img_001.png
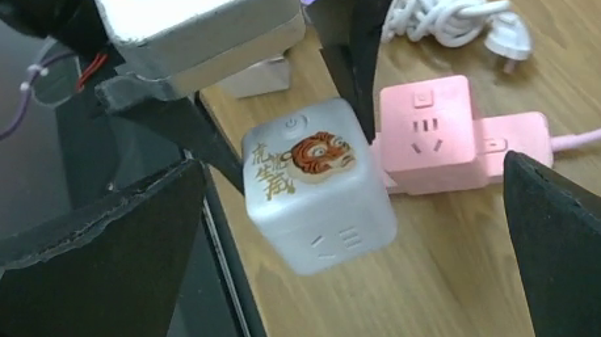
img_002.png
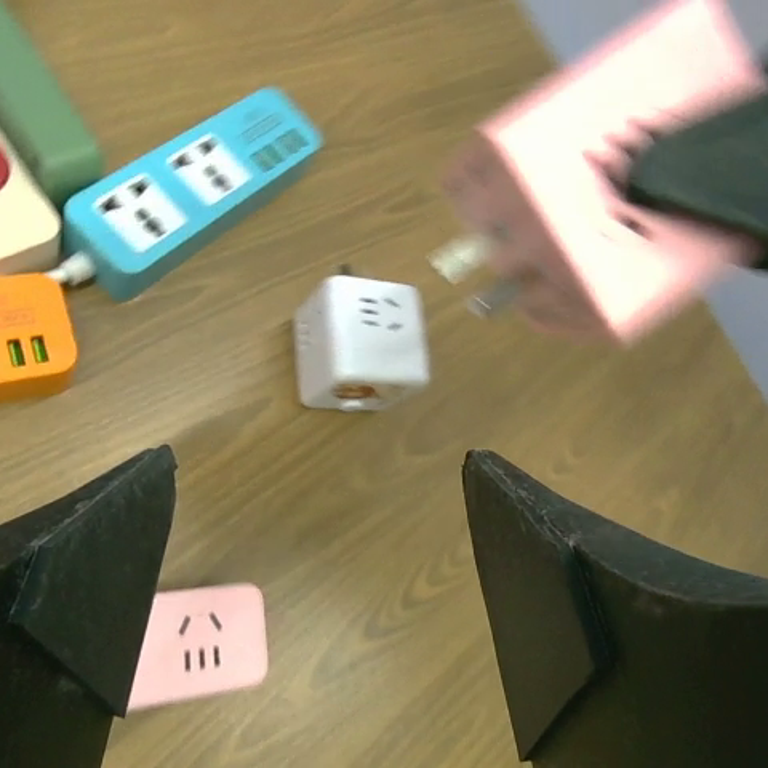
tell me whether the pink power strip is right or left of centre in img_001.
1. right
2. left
1. right
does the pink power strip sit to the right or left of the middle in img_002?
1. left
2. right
1. left
